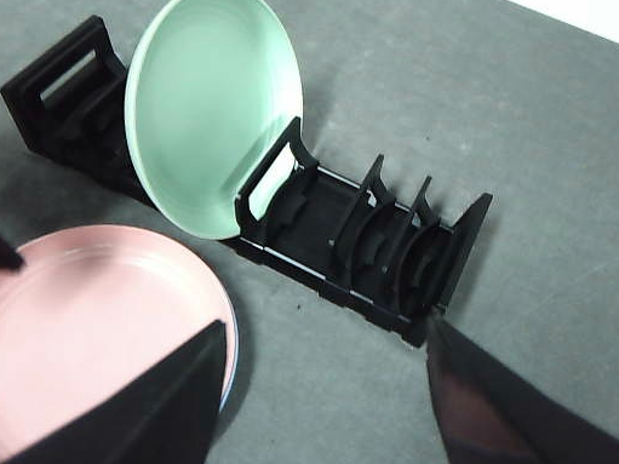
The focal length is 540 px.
When the pink plate seen at (43, 341) is moved to the green plate seen at (215, 89), does it go right or left in the photo?
right

Should the pink plate seen at (43, 341) go down or up in the frame in order to reach the green plate seen at (215, 89)?
up

